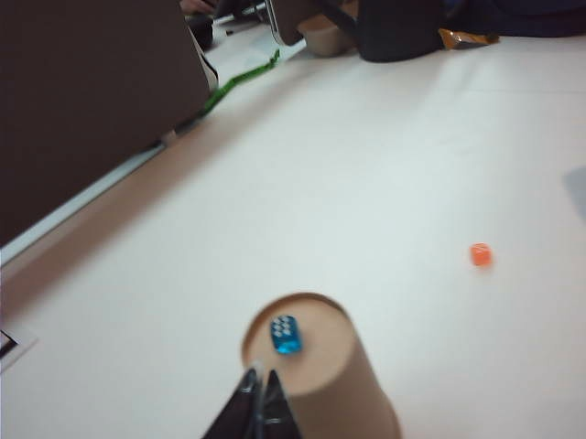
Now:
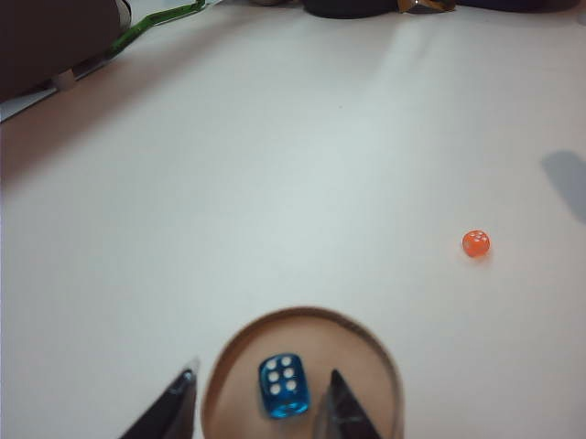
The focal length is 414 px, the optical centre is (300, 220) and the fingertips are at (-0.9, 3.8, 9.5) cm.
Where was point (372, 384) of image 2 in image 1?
[339, 336]
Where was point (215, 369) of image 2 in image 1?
[252, 328]
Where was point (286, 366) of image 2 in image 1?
[285, 321]
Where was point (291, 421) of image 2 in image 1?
[291, 355]
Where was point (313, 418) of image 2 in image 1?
[301, 353]
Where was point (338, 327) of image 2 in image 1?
[326, 306]
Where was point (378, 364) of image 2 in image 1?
[344, 324]
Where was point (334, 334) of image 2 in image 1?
[323, 309]
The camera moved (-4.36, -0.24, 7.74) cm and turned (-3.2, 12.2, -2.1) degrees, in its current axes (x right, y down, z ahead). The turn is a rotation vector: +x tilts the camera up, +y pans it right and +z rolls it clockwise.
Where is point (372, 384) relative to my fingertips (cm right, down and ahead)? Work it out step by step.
Match in image 1: (339, 336)
Lens distortion: small
Corrected for the turn = (339, 336) rotated by (3.2, -12.2, 2.1) degrees = (247, 311)
Parallax in x = 247 − 372 = -125 px
Pixels from centre = 247 − 300 = -53 px
Depth = (focal length × move right − pixels from centre × move ahead) / parallax = (414 × (-4.36) − (-53) × 7.74) / (-125) = (-1805.04 − (-410.22)) / (-125) = -1394.82 / (-125) = 11.2 cm
Right of the camera = (x − centre x) × depth / focal length = (372 − 300) × 11.2 / 414 = 1.9 cm
Down from the camera = (y − centre y) × depth / focal length = (384 − 220) × 11.2 / 414 = 4.4 cm
Offset = (right, down, depth) − fingertips = (1.9, 4.4, 11.2) − (-0.9, 3.8, 9.5) = (2.8, 0.6, 1.7) cm
Between the fingers? maybe
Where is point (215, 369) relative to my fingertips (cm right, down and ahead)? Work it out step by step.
Match in image 1: (252, 328)
Lens distortion: small
Corrected for the turn = (252, 328) rotated by (3.2, -12.2, 2.1) degrees = (156, 305)
Parallax in y = 305 − 369 = -64 px
Pixels from centre = 305 − 220 = 85 px
Depth = (focal length × move down − pixels from centre × move ahead) / parallax = (414 × (-0.24) − 85 × 7.74) / (-64) = (-99.36 − 657.9) / (-64) = -757.26 / (-64) = 11.8 cm
Right of the camera = (x − centre x) × depth / focal length = (215 − 300) × 11.8 / 414 = -2.4 cm
Down from the camera = (y − centre y) × depth / focal length = (369 − 220) × 11.8 / 414 = 4.2 cm
Offset = (right, down, depth) − fingertips = (-2.4, 4.2, 11.8) − (-0.9, 3.8, 9.5) = (-1.5, 0.4, 2.3) cm
Between the fingers? no
